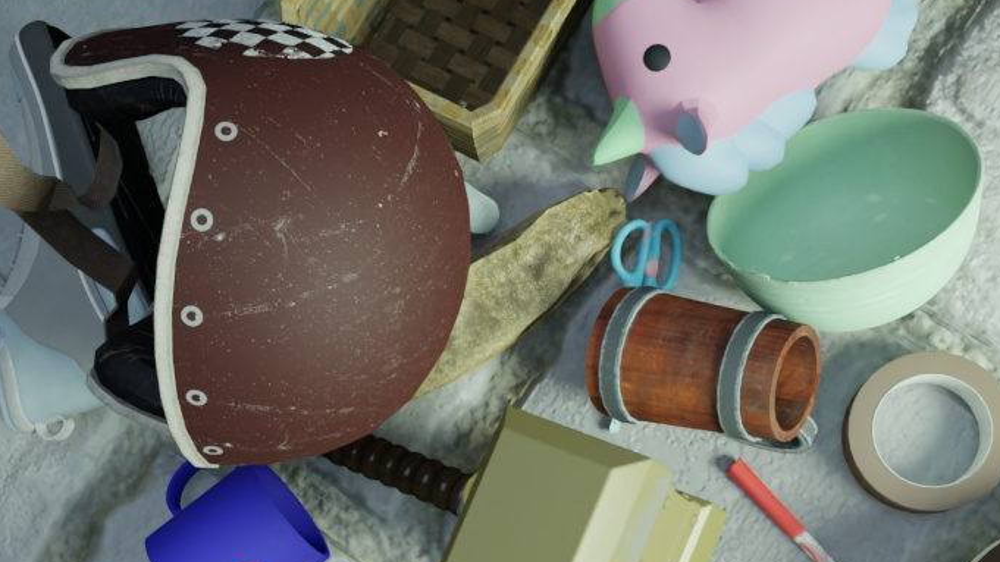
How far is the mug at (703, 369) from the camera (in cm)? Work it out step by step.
Edge pixels: (588, 347), (819, 387)
True size across the view ~ 13.7 cm
Size in the image = sqrt((819 - 588)**2 + (387 - 347)**2) = 234 px
Focal length ~ 1350 px
Distance from the camera = focal length * true size / size in the image = 1350 * 13.7 / 234 = 79.0 cm
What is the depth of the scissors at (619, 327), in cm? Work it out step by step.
Edge pixels: (637, 218), (613, 429)
True size across the view ~ 13.1 cm
Size in the image = sqrt((637 - 613)**2 + (429 - 218)**2) = 212 px
Distance from the camera = focal length * true size / size in the image = 1350 * 13.1 / 212 = 83.4 cm
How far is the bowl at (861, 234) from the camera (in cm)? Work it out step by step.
Edge pixels: (706, 222), (978, 220)
True size across the view ~ 15.7 cm
Size in the image = sqrt((978 - 706)**2 + (222 - 220)**2) = 272 px
Distance from the camera = focal length * true size / size in the image = 1350 * 15.7 / 272 = 77.9 cm
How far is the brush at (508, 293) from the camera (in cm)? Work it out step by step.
Edge pixels: (416, 396), (626, 209)
True size across the view ~ 17.4 cm
Size in the image = sqrt((626 - 416)**2 + (396 - 209)**2) = 281 px
Distance from the camera = focal length * true size / size in the image = 1350 * 17.4 / 281 = 83.6 cm
